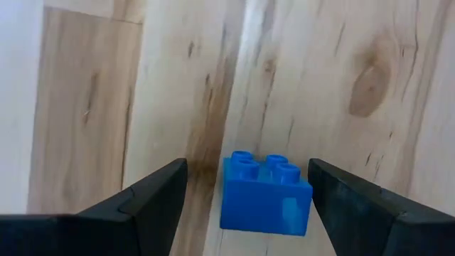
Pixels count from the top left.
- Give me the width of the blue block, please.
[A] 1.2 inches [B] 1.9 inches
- [A] 1.2 inches
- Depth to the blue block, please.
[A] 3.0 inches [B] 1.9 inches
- [A] 3.0 inches
